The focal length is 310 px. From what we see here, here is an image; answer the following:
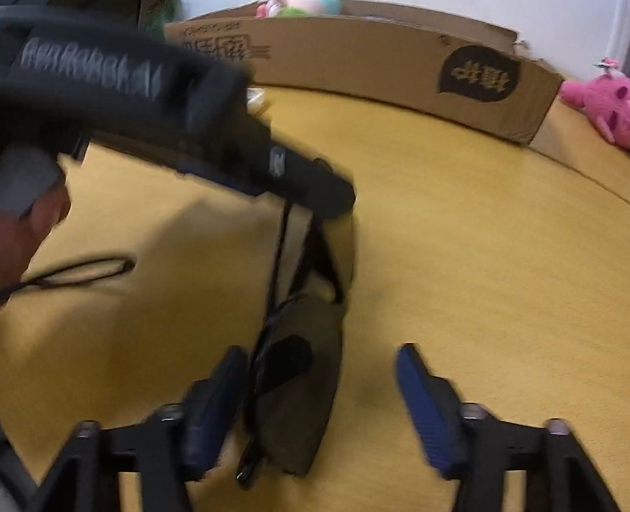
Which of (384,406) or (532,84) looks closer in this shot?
(384,406)

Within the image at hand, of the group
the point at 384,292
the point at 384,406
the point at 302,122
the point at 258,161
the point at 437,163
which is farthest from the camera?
the point at 302,122

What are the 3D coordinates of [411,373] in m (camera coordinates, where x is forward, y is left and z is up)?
(0.093, -0.032, -0.038)

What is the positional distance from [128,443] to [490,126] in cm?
31.7

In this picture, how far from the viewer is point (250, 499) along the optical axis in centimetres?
8.9

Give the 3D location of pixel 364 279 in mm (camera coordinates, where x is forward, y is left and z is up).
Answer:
(149, -24, -11)

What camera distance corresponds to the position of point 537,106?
0.626ft

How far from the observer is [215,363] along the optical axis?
12.4 centimetres

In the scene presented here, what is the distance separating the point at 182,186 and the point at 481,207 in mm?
202

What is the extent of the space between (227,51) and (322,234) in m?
0.294

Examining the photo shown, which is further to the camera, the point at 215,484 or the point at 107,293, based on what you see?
the point at 107,293

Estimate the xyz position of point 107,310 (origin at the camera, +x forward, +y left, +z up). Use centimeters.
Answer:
(14.0, 11.4, -2.9)

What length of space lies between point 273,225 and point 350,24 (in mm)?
197

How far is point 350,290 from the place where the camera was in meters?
0.145

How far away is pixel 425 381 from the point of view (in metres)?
0.085

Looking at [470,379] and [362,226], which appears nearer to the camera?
[470,379]

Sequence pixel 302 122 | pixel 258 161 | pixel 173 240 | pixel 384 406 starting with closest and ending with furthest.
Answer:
pixel 258 161 < pixel 384 406 < pixel 173 240 < pixel 302 122

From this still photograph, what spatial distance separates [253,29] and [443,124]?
0.211 meters

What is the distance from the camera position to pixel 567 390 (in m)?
0.103

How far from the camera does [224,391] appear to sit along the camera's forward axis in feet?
0.275

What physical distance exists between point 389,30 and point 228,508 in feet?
1.064

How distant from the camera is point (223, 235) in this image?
169 millimetres

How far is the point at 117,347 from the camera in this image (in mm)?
128
